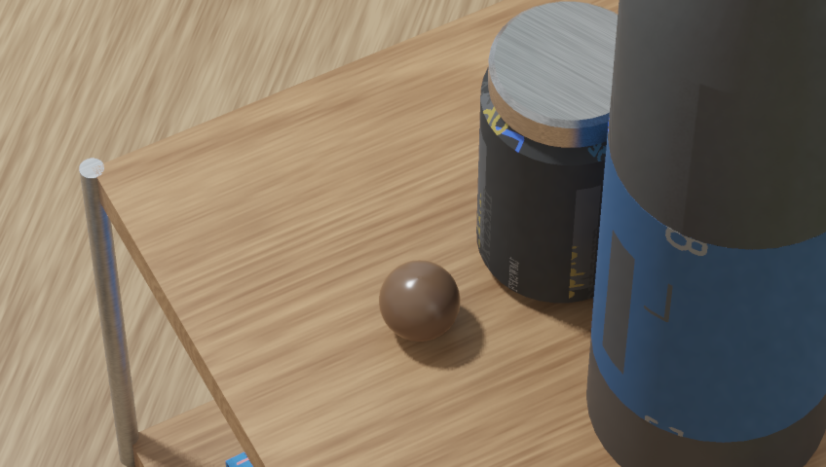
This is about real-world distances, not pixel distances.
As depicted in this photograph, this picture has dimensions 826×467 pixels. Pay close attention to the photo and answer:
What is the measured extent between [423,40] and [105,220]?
14.3 centimetres

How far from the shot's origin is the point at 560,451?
1153 millimetres

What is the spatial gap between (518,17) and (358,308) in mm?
133

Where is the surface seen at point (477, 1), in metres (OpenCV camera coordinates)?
(0.031, -0.111, 1.546)

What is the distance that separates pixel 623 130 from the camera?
3.314 ft

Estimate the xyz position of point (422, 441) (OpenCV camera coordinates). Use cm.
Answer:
(0.3, 7.5, 115.5)

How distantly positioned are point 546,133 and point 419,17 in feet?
1.451

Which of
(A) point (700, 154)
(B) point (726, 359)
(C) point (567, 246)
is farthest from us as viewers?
(C) point (567, 246)

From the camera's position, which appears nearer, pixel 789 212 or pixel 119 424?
pixel 789 212

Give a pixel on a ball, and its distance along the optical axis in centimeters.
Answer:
[419, 301], 115.8 centimeters

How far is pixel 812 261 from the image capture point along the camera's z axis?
1029 millimetres

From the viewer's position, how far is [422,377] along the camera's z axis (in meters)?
1.171

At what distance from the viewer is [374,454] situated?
1.152 metres

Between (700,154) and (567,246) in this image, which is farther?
(567,246)

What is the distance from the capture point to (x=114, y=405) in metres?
1.357

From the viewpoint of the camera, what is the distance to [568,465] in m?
1.150

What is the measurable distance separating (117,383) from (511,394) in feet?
0.772

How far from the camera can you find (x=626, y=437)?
3.712ft
